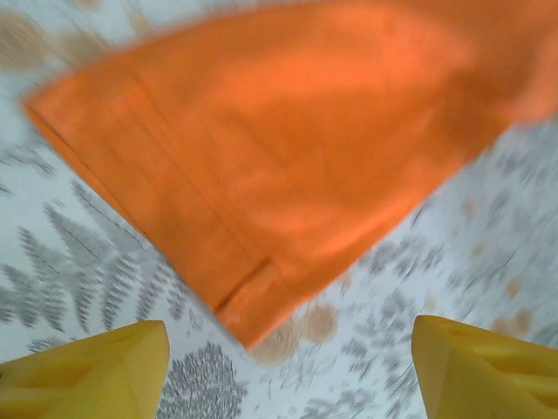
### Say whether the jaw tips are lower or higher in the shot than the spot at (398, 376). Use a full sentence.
The jaw tips are higher in the shot.

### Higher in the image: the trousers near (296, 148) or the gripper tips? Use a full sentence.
In the image, the trousers near (296, 148) appears higher than the gripper tips.

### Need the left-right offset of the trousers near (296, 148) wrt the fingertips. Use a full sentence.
Centering the tool tip on the trousers near (296, 148) calls for a sideways translation of 0.9 cm right.

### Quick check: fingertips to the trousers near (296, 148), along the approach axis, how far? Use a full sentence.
The approach-axis offset between the TCP and the trousers near (296, 148) is 18.6 cm.

